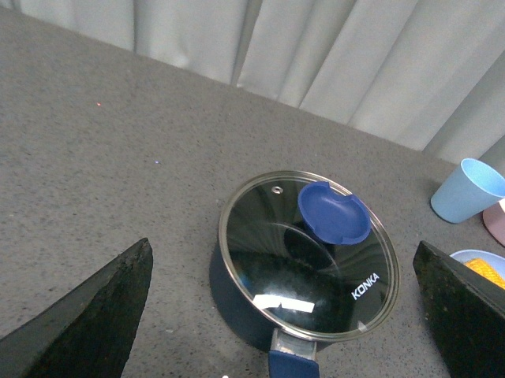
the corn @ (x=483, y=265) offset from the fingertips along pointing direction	0.21 metres
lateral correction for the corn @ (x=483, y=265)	right
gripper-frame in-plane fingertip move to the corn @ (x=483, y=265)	0.28 metres to the right, 0.20 metres down
